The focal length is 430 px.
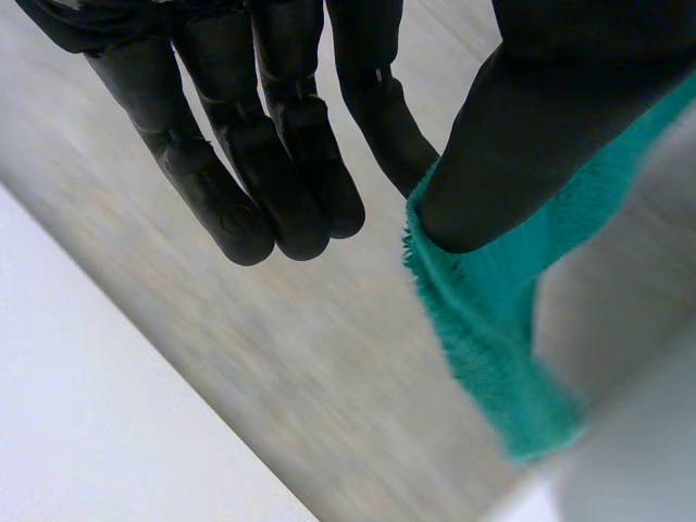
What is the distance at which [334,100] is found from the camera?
552 millimetres

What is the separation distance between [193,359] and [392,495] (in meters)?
0.323

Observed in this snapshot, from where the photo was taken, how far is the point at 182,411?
1.853ft

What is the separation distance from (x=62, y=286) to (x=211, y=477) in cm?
32.3

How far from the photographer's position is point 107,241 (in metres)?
0.579

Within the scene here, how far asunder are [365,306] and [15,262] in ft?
1.538

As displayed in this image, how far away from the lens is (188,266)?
57.3 cm

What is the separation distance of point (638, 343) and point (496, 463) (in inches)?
9.33

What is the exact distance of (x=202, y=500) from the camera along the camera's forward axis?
55.9 cm

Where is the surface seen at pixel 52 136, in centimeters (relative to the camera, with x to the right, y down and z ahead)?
(-40.4, -17.5, 57.6)

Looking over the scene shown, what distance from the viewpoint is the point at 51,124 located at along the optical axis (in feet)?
1.887

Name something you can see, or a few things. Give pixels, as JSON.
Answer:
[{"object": "teal cloth", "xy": [491, 325]}]

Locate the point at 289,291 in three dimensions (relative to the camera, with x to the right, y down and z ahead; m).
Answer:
(-0.078, 0.036, 0.565)

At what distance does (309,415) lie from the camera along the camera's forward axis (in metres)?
0.571

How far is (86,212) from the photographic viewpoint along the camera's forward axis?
578 millimetres
